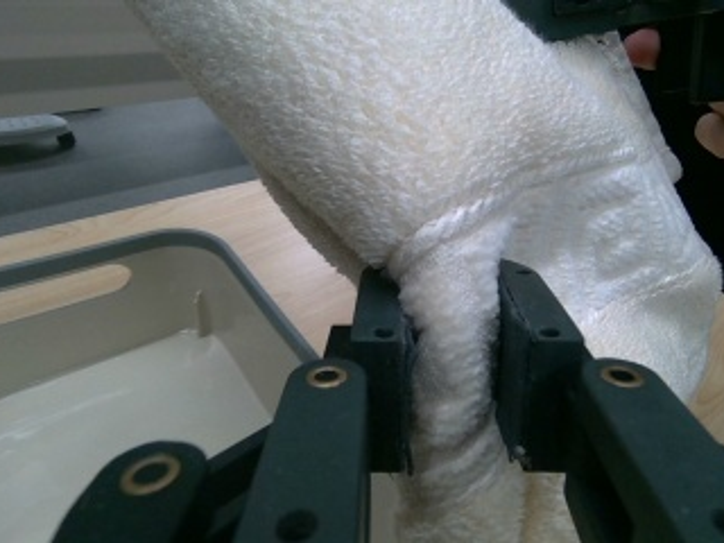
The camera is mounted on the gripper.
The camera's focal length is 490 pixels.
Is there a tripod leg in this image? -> No.
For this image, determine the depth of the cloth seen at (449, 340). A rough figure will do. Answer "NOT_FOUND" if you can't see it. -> 87 millimeters.
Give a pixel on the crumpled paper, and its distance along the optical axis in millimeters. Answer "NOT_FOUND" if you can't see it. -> NOT_FOUND
